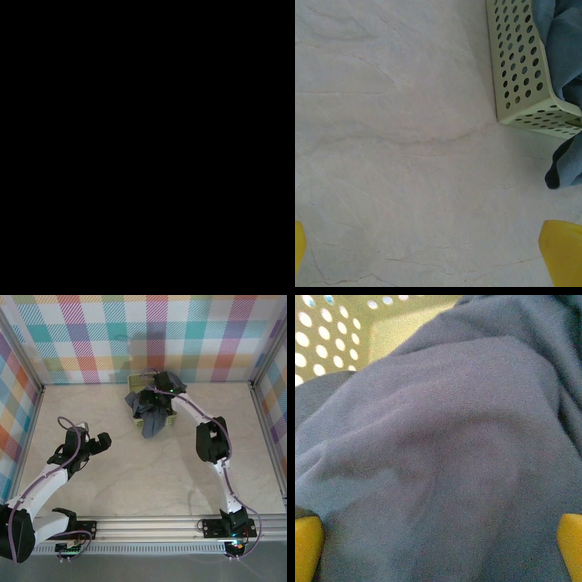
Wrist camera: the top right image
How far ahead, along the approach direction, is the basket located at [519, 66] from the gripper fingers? 215 mm
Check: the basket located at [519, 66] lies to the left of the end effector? no
